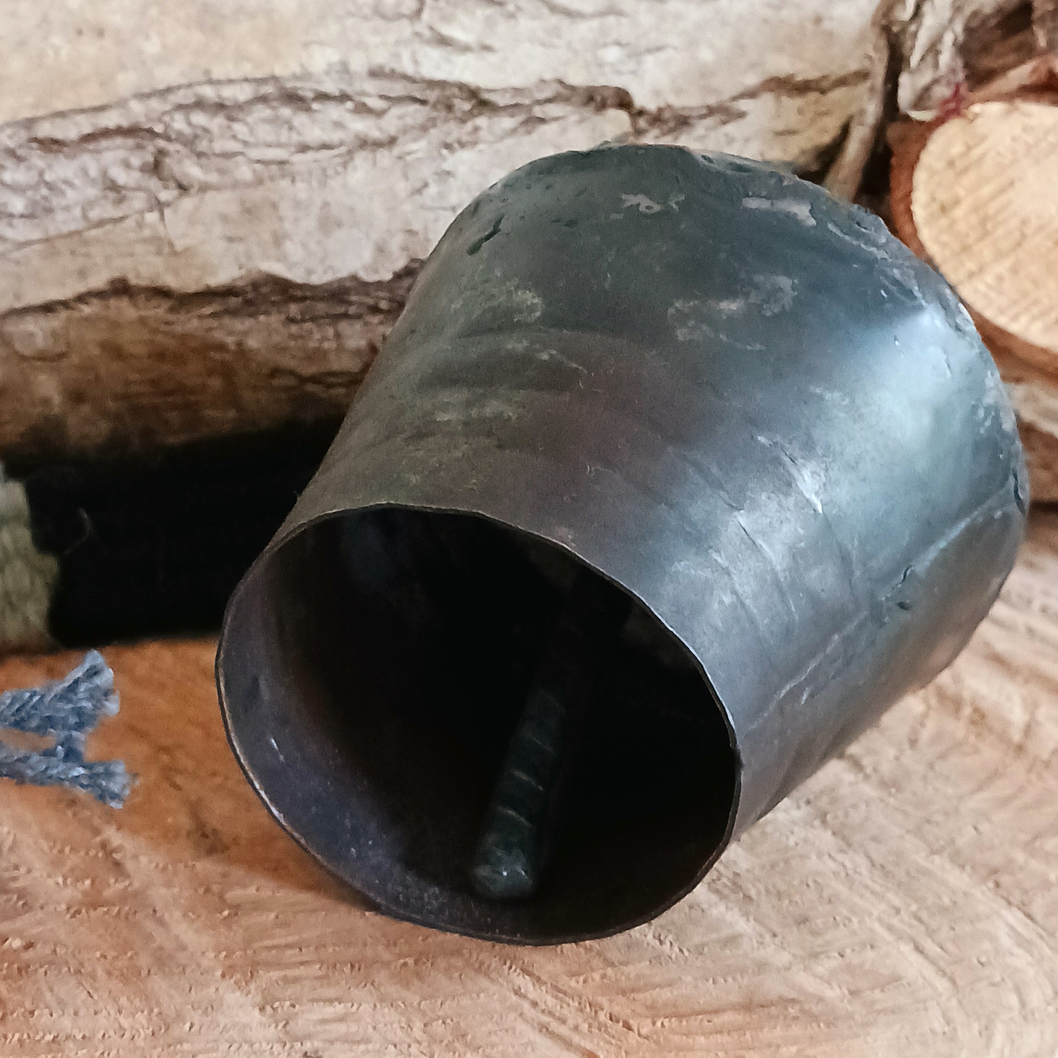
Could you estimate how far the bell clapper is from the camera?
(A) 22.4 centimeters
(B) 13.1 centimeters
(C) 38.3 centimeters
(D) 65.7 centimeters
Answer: (A) 22.4 centimeters
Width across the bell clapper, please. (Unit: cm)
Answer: 0.8 centimeters
